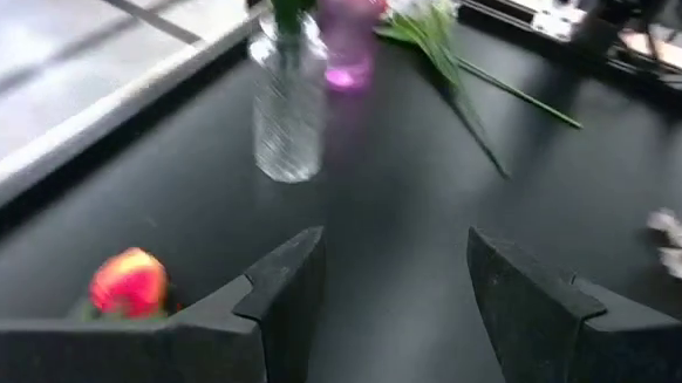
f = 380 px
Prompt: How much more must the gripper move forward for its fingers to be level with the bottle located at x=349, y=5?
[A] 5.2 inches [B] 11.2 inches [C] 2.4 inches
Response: B

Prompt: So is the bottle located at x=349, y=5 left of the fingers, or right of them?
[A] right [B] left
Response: B

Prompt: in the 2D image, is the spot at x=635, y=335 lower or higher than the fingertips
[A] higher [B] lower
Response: B

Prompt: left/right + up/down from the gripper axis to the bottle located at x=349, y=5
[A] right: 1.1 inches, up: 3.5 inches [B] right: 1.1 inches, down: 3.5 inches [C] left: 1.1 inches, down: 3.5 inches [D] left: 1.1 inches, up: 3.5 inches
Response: D

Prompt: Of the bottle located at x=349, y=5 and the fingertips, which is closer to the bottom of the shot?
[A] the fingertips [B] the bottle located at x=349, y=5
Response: A

